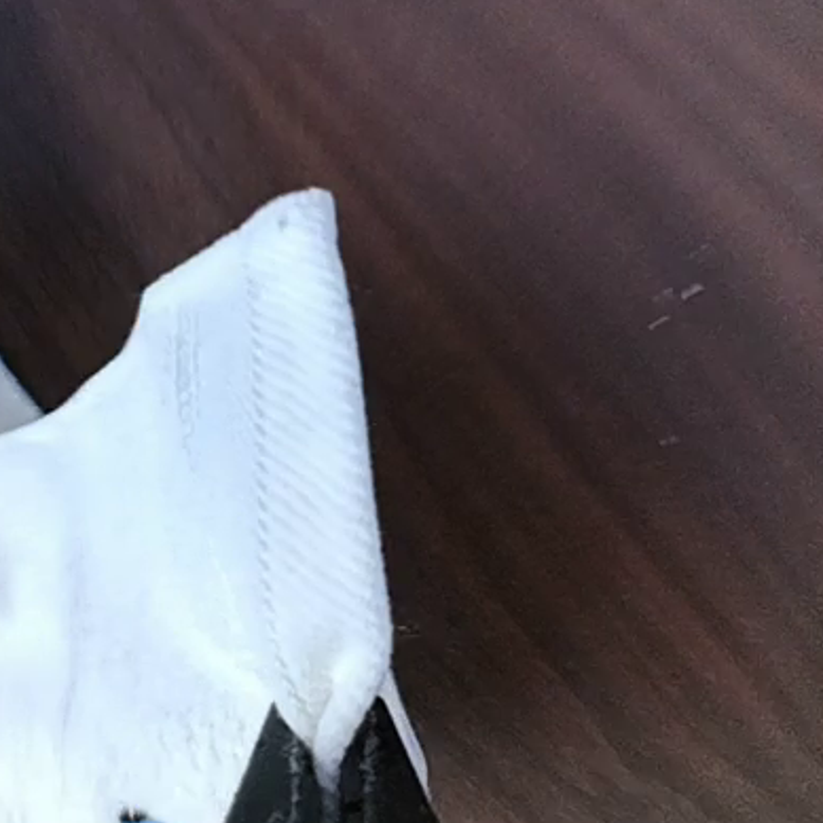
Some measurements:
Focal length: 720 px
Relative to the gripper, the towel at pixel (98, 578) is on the left.
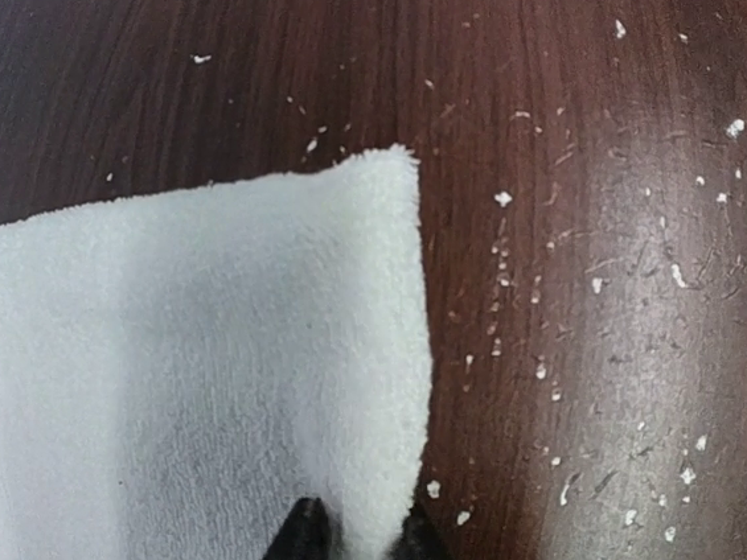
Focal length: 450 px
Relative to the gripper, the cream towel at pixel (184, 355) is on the left.
